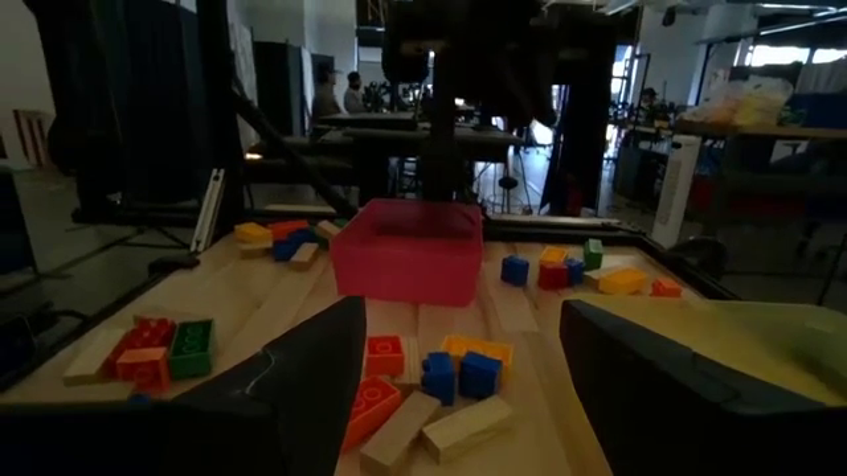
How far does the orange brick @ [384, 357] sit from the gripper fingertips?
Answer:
approx. 262 mm
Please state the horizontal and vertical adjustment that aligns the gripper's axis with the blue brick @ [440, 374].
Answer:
left: 2 mm and down: 166 mm
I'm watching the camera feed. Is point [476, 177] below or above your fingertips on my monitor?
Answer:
above
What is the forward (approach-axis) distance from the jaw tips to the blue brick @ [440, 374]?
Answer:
approx. 190 mm
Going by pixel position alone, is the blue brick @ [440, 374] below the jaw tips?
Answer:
yes
